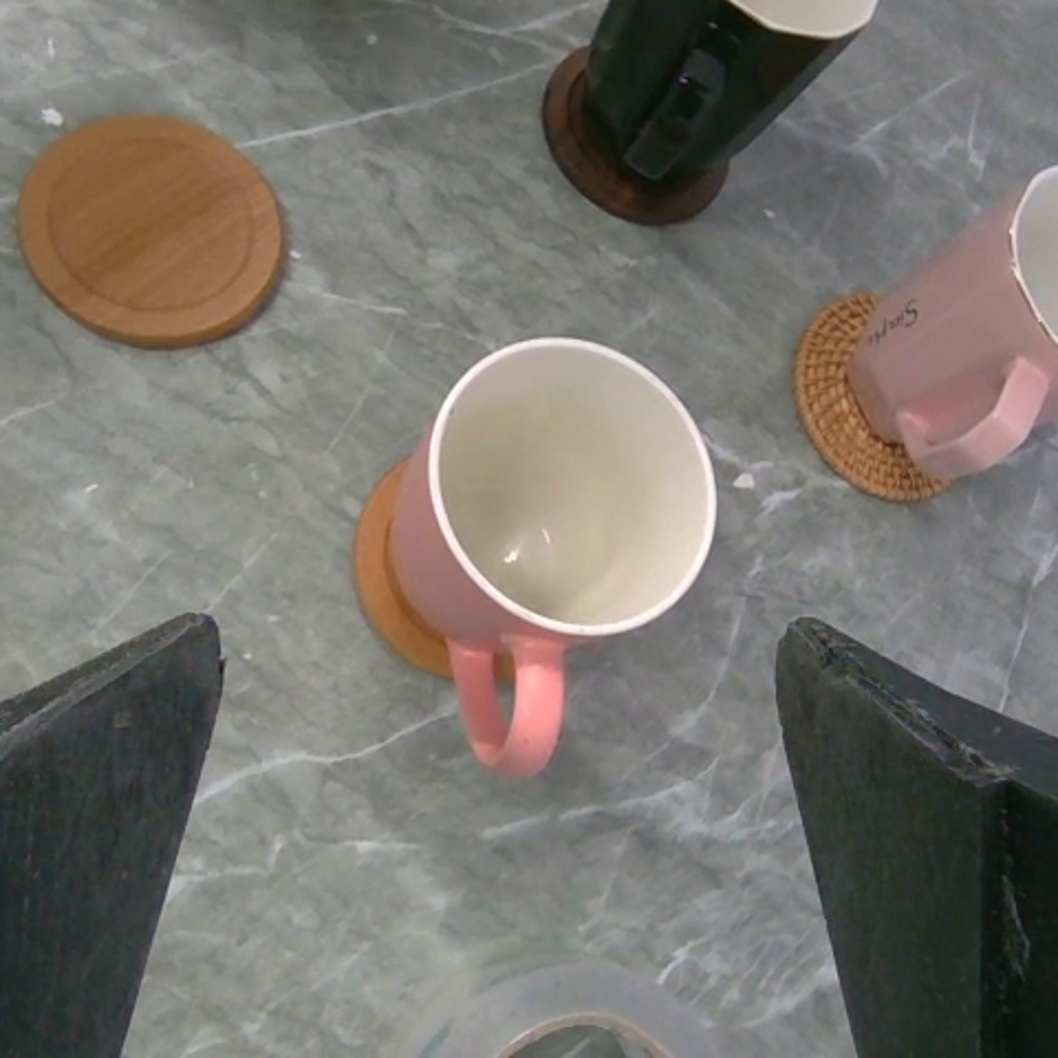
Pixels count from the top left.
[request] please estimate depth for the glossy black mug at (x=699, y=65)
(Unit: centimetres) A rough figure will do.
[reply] Roughly 32cm.
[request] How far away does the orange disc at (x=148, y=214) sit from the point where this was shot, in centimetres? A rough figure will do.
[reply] Roughly 34cm.
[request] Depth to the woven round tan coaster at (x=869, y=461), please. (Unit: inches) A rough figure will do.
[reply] Roughly 16in.
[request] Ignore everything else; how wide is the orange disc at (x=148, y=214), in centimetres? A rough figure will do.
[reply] Roughly 9cm.
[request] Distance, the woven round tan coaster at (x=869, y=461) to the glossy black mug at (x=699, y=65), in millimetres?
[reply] Roughly 184mm.
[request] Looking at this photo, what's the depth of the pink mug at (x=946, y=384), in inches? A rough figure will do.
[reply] Roughly 14in.
